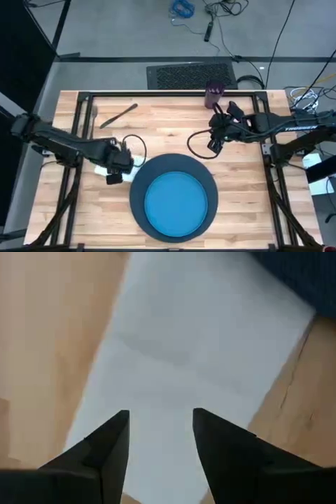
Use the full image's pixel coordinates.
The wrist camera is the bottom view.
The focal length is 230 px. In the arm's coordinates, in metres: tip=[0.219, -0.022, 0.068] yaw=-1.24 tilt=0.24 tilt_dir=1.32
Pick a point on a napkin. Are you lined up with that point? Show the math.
Napkin: pixel (196, 356)
Going straight down, the gripper lands at: (173, 381)
Gap right in the image ≈ 0.017 m
Gap up in the image ≈ 0.021 m
Image right, in the arm's axes = (cos(yaw), sin(yaw)) = (cos(-1.24), sin(-1.24)) = (0.325, -0.946)
Image up, in the arm's axes = (-sin(yaw), cos(yaw)) = (0.946, 0.325)
Move = gap right × image right + gap up × image up = 0.017 × (0.325, -0.946) + 0.021 × (0.946, 0.325) = (0.025, -0.009) m
Goal = tip + move = (0.219, -0.022) + (0.025, -0.009) = (0.244, -0.031) m
Length of the move = √(0.025² + (-0.009)²) = 0.027 m
Lined up (within 0.02 m)? 0.027 ≥ 0.02, so no
